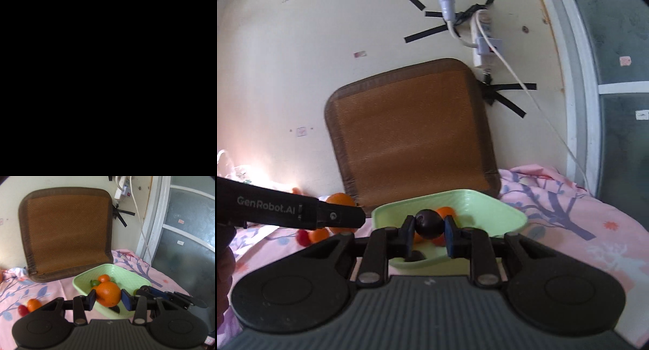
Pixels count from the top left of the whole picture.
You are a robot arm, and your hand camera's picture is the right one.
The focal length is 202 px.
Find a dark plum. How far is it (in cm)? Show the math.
Location: (428, 224)
Edges: (429, 209), (429, 239)
Size in pixels = 239 - 209 = 30 px
True size ≈ 2.1 cm
Distance from the camera = focal length · true size / size in pixels = 202 · 2.1 / 30 = 14.1 cm
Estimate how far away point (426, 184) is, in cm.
47.5
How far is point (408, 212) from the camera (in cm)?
32.1
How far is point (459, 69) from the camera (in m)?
0.423
